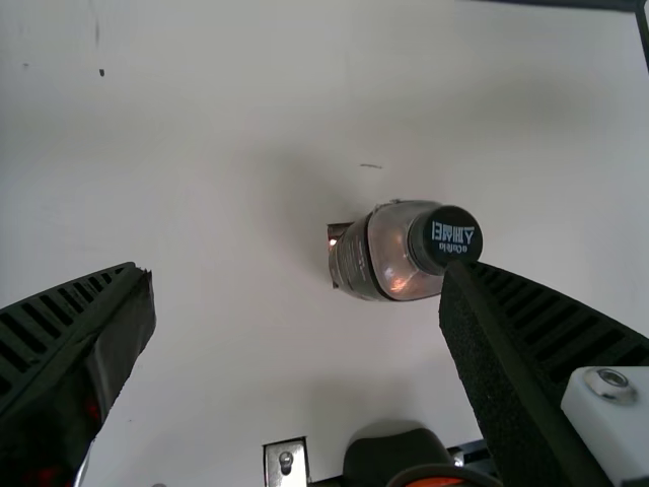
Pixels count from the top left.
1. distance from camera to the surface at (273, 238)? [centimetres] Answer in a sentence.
The depth of the surface at (273, 238) is 36.3 cm.
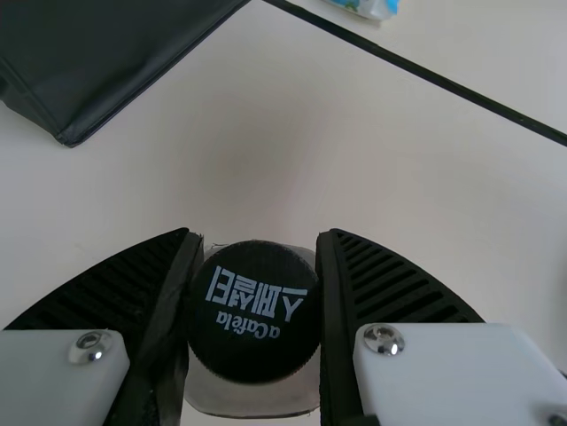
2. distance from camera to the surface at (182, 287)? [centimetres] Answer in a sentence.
The depth of the surface at (182, 287) is 9.7 cm.
